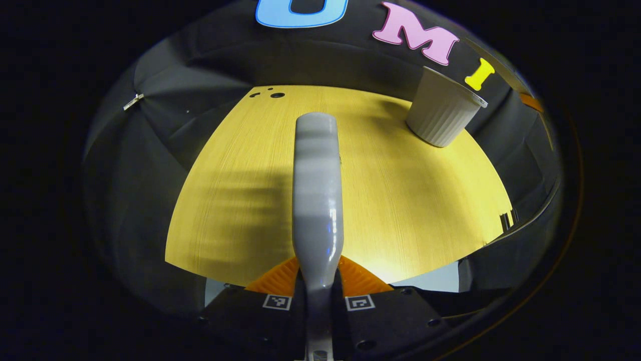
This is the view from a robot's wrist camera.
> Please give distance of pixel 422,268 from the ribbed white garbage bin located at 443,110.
Approximately 44.7 cm.
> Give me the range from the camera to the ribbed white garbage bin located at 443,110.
Approximately 29.9 cm.
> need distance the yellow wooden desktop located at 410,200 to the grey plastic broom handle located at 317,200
Approximately 26.2 cm.
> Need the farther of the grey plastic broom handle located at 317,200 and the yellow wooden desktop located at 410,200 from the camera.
The yellow wooden desktop.
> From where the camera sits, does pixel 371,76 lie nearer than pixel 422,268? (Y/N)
N.
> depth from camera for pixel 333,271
Approximately 9.3 cm.
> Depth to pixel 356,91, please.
Approximately 57.3 cm.
